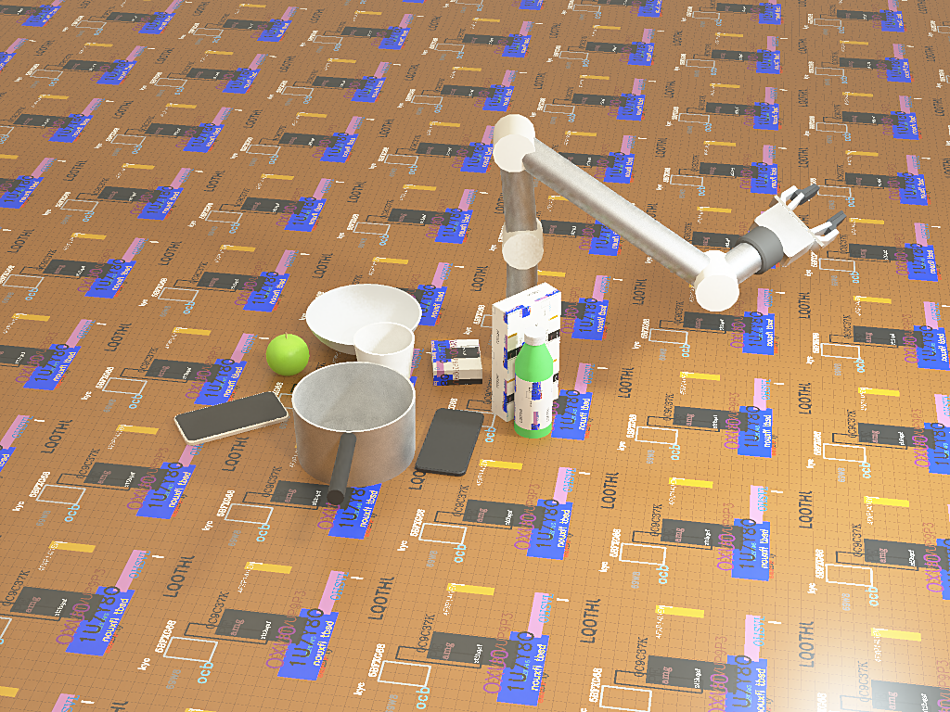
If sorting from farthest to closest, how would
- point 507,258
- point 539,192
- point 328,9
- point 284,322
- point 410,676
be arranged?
point 328,9, point 539,192, point 284,322, point 507,258, point 410,676

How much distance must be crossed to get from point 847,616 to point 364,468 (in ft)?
2.18

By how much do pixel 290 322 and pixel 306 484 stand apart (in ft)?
1.38

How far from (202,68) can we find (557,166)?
1345 mm

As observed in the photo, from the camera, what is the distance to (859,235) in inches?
113.46

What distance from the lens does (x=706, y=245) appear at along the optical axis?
285.5 centimetres

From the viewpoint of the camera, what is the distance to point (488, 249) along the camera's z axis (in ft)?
9.32

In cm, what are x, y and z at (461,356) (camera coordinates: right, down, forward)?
(-2.0, 0.1, 252.0)

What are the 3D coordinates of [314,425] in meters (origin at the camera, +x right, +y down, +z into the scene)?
(-0.215, 0.094, 2.259)

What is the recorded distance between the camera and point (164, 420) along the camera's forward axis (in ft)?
7.98

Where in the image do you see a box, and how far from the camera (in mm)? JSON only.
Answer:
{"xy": [511, 340], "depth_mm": 2355}

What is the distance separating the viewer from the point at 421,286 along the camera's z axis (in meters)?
2.74

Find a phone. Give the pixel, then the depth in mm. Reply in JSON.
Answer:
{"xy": [231, 418], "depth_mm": 2421}

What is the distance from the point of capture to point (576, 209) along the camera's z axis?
2959mm

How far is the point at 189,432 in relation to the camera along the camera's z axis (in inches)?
94.22

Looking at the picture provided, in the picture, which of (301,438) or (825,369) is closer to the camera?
(301,438)

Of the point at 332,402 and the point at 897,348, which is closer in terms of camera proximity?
the point at 332,402

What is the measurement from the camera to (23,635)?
6.749ft

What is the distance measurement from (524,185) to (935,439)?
0.69 metres
